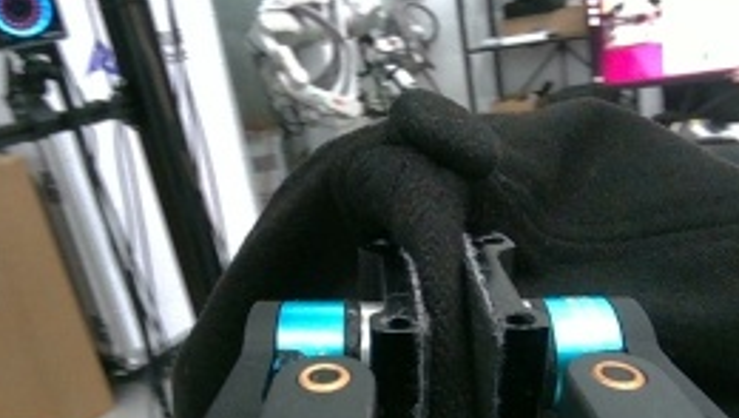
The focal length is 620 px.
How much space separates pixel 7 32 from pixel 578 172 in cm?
120.4

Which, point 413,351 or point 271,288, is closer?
point 413,351

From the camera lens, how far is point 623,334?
8.5 cm

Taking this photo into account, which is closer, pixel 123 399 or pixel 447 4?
pixel 123 399

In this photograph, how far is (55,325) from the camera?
5.879ft

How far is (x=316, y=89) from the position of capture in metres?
2.915

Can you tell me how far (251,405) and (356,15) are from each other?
10.759 ft

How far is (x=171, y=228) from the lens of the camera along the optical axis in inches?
55.34

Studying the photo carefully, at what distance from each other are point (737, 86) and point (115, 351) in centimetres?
187.7

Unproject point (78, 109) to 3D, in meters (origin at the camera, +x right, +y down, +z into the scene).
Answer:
(-0.588, -0.200, 1.252)

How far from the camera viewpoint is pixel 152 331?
1.287 m

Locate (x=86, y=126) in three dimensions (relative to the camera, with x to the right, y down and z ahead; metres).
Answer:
(-0.579, -0.167, 1.268)

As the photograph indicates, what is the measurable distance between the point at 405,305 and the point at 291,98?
288.8 cm

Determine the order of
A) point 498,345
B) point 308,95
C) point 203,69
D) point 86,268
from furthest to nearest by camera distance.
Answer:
1. point 308,95
2. point 203,69
3. point 86,268
4. point 498,345

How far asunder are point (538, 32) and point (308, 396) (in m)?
3.288

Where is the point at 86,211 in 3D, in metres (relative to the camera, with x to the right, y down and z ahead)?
(-0.831, 0.010, 1.808)

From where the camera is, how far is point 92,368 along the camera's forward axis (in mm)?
1864

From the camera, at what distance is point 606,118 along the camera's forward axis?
7.13 inches

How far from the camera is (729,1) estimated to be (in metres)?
1.366

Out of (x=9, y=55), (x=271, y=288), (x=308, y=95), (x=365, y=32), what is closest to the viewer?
(x=271, y=288)

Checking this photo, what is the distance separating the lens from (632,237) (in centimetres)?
16.1

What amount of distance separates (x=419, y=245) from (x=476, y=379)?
0.083 feet

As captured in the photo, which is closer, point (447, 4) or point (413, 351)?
point (413, 351)
